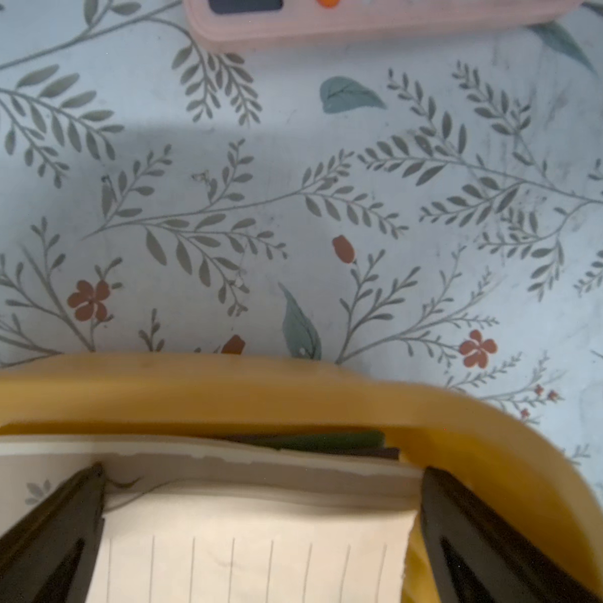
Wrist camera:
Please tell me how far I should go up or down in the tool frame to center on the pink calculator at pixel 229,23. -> 4.3 in up.
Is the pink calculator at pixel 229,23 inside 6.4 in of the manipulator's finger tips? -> Yes.
